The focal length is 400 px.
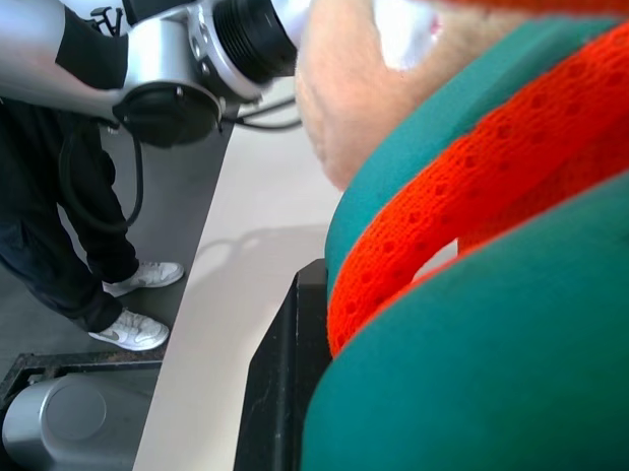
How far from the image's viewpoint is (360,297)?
0.201 feet

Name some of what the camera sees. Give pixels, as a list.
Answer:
- grey floor (34,335)

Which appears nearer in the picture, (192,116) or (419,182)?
(419,182)

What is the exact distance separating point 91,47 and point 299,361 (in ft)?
0.84

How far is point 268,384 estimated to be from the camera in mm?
64

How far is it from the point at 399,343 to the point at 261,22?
21.8 centimetres

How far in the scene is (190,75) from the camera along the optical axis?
241 mm

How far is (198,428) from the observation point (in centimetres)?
25.3

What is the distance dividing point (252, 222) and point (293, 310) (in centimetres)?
32.1

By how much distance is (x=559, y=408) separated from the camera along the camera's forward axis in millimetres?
47

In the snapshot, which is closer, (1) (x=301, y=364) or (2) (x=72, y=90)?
(1) (x=301, y=364)

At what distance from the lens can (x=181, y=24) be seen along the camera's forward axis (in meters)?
0.24

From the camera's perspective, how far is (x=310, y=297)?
7.3 centimetres

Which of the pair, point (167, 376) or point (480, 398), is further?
point (167, 376)

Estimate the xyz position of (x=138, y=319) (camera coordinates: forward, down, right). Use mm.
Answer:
(1141, 240, -503)

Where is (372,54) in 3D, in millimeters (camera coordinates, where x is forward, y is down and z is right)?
(79, -36, 11)

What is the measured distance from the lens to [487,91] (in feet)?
0.18

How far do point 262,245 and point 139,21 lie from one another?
0.19m
